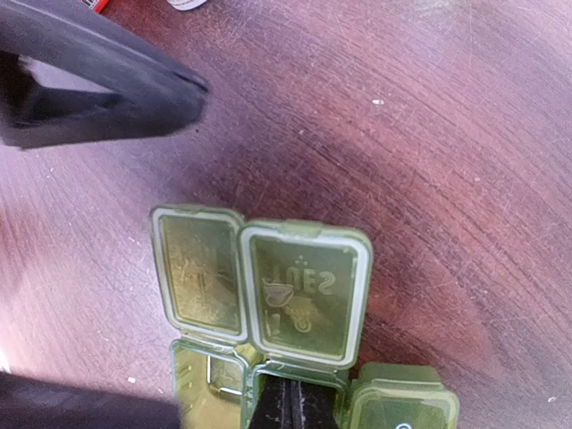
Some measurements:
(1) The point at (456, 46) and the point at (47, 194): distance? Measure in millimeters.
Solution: about 226 millimeters
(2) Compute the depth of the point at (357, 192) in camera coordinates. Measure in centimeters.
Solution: about 9.7 centimeters
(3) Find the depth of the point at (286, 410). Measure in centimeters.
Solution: about 6.6 centimeters
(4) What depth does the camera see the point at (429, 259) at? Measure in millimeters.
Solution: about 89 millimeters
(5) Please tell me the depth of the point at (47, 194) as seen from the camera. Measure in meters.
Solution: about 0.147 meters
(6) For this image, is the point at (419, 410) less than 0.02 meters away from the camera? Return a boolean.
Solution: false
